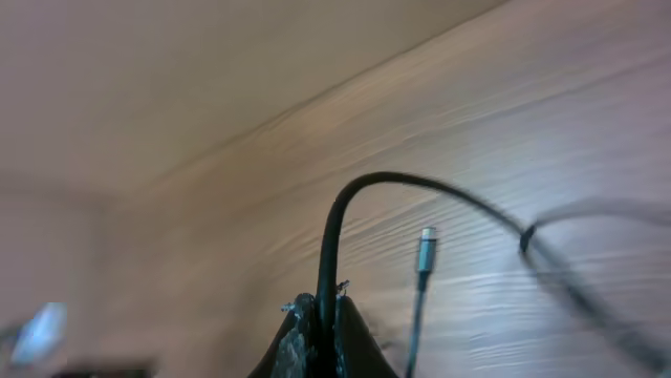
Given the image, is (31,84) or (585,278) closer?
(585,278)

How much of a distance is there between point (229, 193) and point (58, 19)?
411 millimetres

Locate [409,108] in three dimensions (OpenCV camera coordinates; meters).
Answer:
(0.125, -0.128, 0.553)

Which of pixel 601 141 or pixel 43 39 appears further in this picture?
pixel 43 39

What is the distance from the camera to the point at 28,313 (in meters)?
0.829

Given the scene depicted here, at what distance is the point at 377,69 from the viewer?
601 millimetres

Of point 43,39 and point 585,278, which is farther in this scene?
point 43,39

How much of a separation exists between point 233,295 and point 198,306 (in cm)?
11.0

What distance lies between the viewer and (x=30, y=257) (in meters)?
0.861

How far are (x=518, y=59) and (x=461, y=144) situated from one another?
14.0 centimetres

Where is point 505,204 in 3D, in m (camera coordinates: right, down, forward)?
(0.230, 0.022, 0.450)

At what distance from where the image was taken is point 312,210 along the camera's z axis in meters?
0.619

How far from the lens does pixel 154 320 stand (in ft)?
2.646

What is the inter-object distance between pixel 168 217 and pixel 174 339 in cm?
28.9

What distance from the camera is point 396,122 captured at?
1.842ft

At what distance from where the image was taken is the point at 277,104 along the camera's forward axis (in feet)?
2.224

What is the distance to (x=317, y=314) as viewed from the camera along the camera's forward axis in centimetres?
7.9
